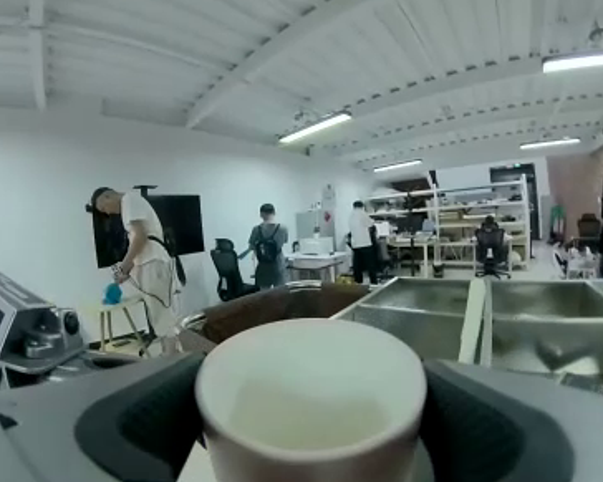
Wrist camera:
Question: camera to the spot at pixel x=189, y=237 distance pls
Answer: 286.1 centimetres

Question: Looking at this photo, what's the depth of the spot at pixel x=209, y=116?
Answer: 318.9 centimetres

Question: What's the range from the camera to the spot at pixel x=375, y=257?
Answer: 418.5 centimetres

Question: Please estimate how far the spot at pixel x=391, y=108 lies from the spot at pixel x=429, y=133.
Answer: 129.1 centimetres

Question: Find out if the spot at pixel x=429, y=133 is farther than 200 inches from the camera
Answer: no

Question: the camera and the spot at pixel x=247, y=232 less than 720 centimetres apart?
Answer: yes

